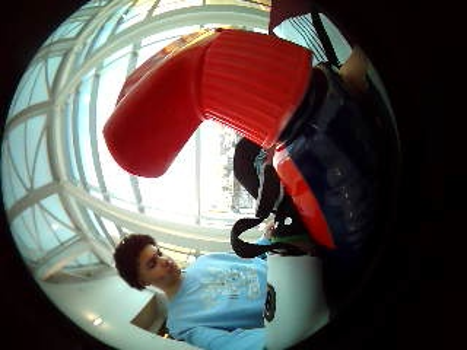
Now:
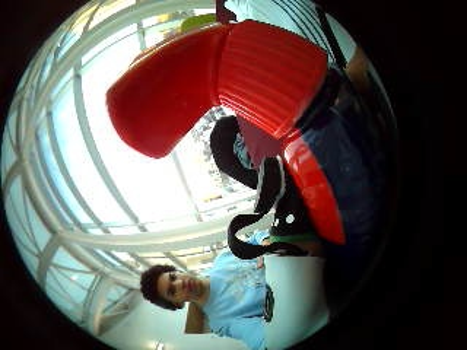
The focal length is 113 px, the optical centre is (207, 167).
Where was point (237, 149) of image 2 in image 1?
[257, 162]
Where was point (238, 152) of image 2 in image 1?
[258, 165]
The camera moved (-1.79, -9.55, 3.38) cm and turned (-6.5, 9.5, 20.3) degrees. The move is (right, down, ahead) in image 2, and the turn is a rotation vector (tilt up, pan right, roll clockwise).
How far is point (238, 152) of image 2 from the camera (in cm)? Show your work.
Same point in image 1: (258, 165)
Lens distortion: small
Without the rotation = (258, 165) rotated by (6.5, -9.5, -20.3) degrees = (232, 139)
Parallax in y = 139 - 152 = -13 px
Pixels from centre = 139 - 167 = -28 px
Depth = (focal length * move down - pixels from centre * move ahead) / parallax = (113 * (-9.55) - (-28) * 3.38) / (-13) = (-1079.15 - (-94.64)) / (-13) = -984.51 / (-13) = 75.7 cm
